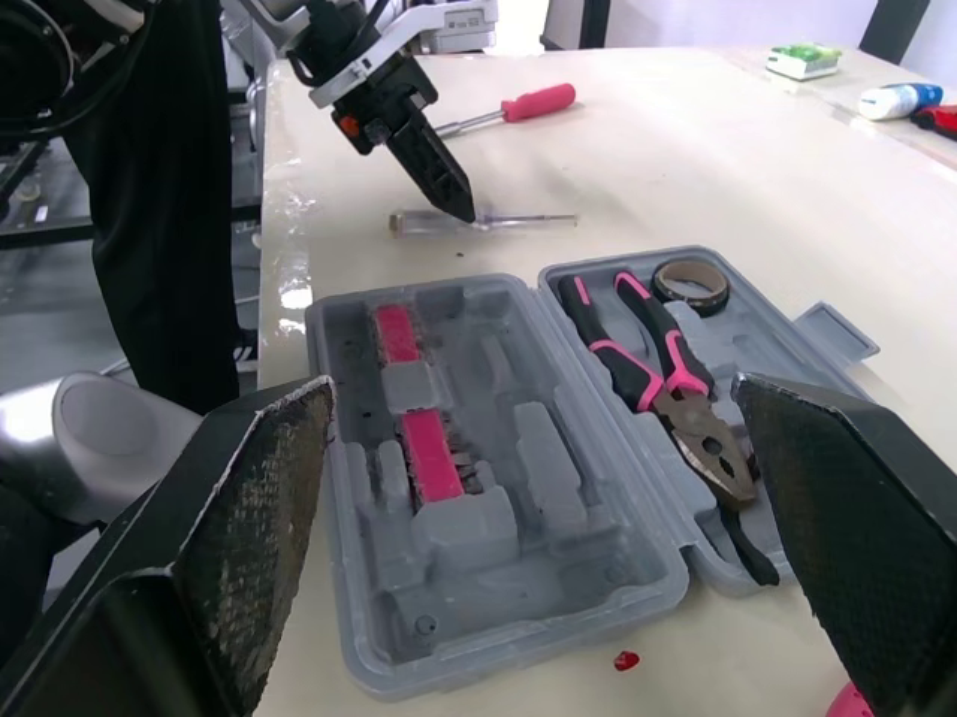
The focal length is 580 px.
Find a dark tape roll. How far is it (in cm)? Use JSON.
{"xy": [679, 272], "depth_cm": 34.4}
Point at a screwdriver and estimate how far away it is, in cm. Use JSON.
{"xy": [549, 100], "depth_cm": 55.3}
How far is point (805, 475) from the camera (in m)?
0.079
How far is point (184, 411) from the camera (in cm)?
40.6
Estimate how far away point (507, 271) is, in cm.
36.7
